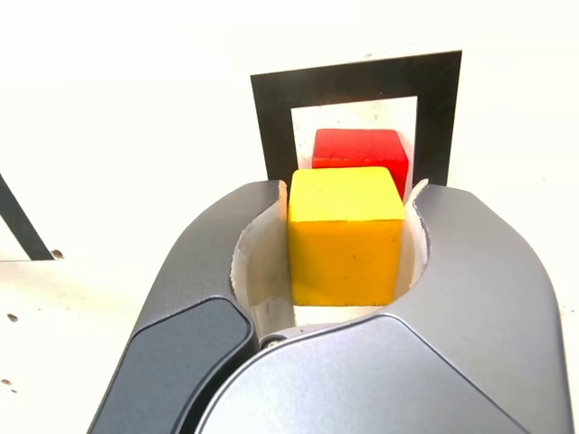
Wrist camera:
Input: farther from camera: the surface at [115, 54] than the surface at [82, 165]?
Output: no
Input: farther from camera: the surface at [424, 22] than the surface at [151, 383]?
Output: yes
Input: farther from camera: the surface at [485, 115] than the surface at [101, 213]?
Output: no
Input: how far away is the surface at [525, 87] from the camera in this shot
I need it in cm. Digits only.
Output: 16.1
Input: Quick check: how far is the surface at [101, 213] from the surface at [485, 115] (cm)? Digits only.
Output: 22.9
